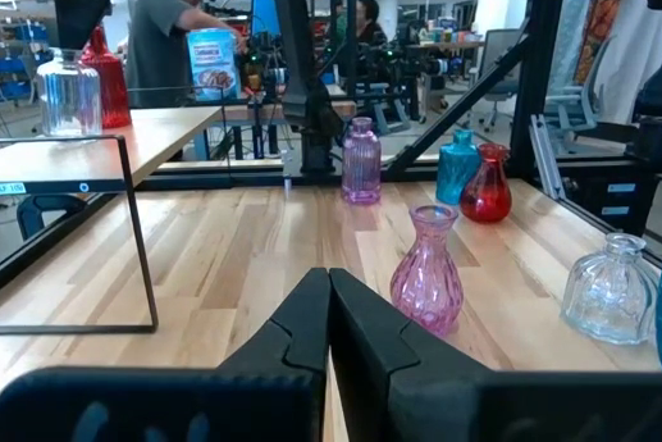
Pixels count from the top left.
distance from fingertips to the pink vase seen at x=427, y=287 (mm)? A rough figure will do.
about 254 mm
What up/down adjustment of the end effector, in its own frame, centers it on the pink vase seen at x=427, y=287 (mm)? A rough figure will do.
down: 117 mm
